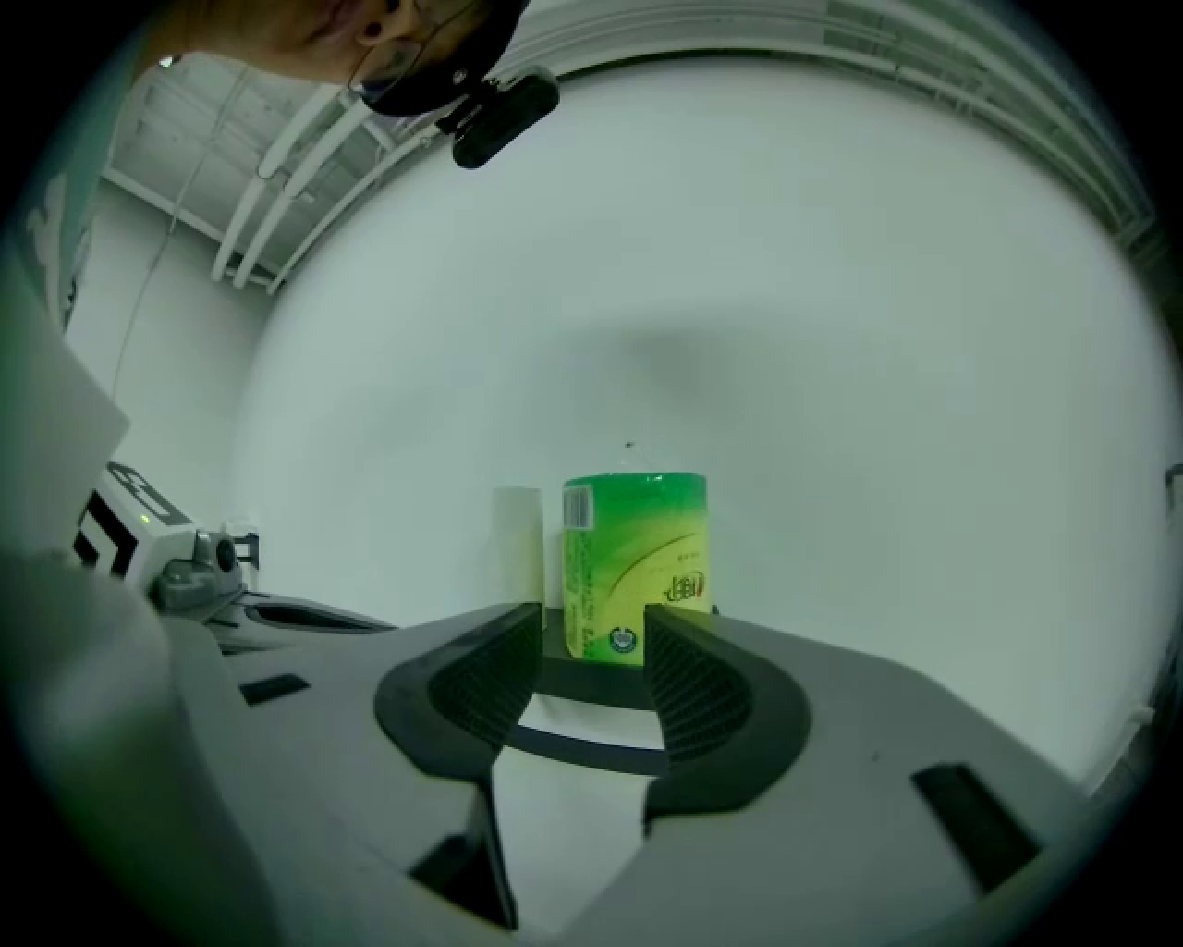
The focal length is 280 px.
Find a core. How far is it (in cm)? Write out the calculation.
Position in the image: (514, 544)
Edges: (494, 546), (543, 544)
Span in pixels = √((543 − 494)² + (546 − 544)²) = 49 px
True span ≈ 3.1 cm
Depth = focal length × true span / span in pixels = 280 × 3.1 / 49 = 17.7 cm
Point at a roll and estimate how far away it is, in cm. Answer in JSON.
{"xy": [633, 563], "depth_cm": 12.3}
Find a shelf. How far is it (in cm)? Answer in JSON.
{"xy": [592, 677], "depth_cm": 11.8}
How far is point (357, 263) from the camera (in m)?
0.519
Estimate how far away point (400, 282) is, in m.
0.401
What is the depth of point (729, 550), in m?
0.187
